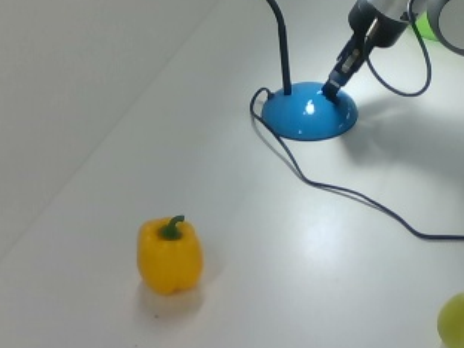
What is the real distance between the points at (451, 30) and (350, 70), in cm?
20.6
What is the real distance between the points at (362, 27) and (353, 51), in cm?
3.8
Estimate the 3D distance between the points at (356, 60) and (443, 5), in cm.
20.6
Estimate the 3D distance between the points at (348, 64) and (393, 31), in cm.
7.3
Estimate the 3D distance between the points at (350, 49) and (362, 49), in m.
0.016
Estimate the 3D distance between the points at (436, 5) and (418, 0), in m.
0.097
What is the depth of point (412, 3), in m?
1.127
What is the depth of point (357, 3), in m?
1.182
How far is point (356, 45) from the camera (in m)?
1.193
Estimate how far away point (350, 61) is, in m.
1.200
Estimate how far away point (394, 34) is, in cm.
117.9
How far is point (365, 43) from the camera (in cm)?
118.7
